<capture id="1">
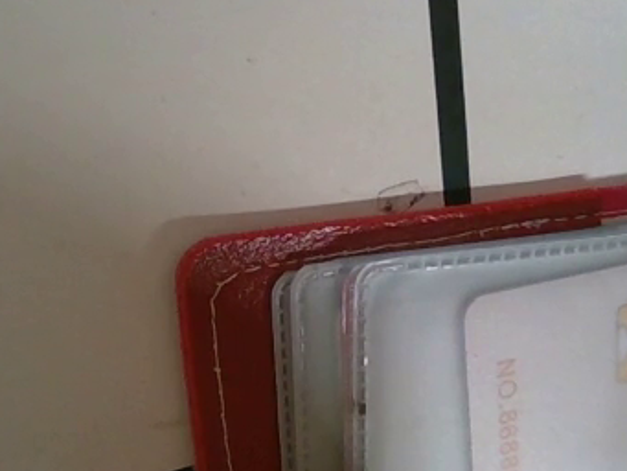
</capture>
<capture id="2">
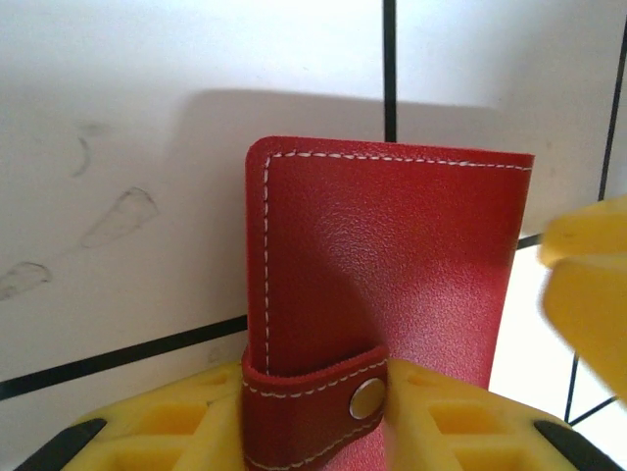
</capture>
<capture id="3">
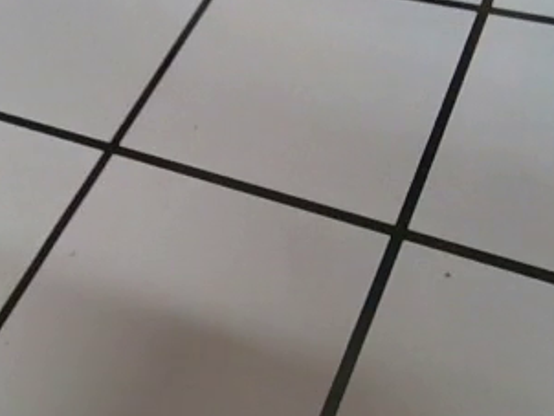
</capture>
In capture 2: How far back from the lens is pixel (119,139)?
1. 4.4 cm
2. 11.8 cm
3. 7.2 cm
3

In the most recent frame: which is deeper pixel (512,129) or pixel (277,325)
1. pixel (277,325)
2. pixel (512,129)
2

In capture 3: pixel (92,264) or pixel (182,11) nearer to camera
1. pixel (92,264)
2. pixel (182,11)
1

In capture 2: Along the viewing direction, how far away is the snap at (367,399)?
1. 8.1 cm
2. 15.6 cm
1

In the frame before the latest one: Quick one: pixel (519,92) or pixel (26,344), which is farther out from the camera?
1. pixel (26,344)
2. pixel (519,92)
2

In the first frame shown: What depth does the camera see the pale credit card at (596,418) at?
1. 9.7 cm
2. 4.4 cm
1

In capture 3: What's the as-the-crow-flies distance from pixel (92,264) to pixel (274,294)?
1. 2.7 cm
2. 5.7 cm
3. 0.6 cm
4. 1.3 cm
2

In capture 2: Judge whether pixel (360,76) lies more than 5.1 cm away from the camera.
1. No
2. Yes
2

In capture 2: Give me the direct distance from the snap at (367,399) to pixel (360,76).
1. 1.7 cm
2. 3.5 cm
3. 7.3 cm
3

